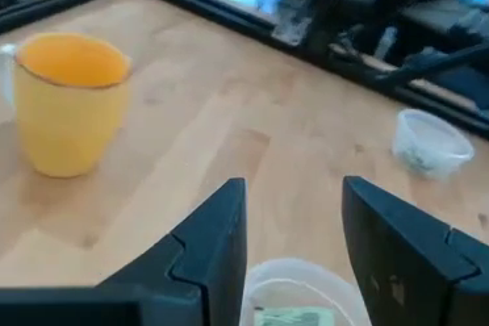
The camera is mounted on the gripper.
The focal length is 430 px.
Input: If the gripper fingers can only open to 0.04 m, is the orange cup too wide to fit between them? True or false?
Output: True
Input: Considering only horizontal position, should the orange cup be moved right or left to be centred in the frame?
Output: Right
